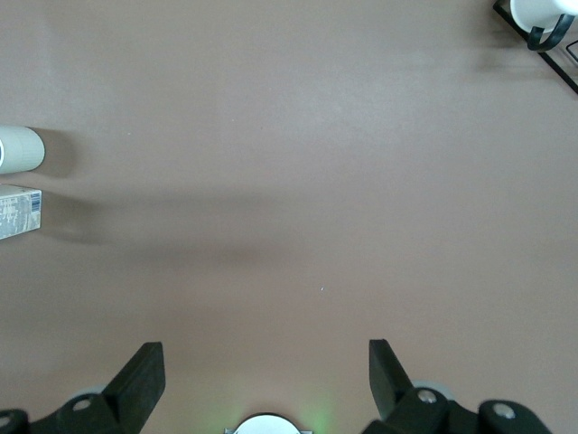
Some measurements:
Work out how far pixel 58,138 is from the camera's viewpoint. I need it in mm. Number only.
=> 612
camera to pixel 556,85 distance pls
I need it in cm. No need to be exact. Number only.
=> 57
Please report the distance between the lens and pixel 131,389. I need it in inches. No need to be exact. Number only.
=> 5
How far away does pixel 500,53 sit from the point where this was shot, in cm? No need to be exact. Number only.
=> 57
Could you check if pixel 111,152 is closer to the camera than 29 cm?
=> No
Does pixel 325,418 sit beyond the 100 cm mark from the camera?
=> No
